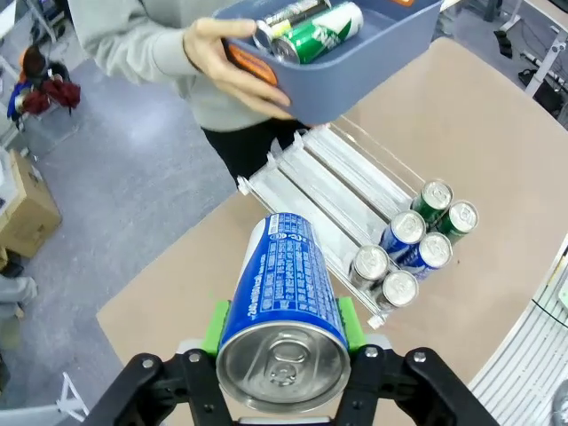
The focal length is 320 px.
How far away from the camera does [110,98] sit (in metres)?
2.06

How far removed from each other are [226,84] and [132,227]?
1.50m

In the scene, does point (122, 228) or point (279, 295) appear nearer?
point (279, 295)

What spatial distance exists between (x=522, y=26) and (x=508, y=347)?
310.6 cm

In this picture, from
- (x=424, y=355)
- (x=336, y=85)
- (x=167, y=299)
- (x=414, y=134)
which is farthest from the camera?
(x=414, y=134)

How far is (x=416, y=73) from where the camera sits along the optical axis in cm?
72.2

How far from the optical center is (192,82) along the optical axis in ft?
1.88

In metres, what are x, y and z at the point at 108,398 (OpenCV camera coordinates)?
(-0.055, 0.057, 0.076)

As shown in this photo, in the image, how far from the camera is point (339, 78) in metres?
0.30

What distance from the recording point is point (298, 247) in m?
0.15

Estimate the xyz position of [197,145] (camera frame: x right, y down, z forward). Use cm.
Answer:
(-51.4, -40.9, 179.2)

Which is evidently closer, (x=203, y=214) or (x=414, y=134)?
(x=414, y=134)

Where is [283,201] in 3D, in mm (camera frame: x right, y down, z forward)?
(-4, -27, 624)

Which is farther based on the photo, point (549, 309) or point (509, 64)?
point (509, 64)

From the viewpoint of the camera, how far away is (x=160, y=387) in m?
0.09

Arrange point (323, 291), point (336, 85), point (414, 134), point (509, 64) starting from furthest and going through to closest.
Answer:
point (509, 64), point (414, 134), point (336, 85), point (323, 291)

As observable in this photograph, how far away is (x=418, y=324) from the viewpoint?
0.52 meters

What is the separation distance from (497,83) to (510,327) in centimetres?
63.9

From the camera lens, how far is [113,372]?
4.367 feet

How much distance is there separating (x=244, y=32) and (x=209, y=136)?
0.51 m

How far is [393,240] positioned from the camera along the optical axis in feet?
1.50

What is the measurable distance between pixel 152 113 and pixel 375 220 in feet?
6.05

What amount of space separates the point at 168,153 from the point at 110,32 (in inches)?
58.06
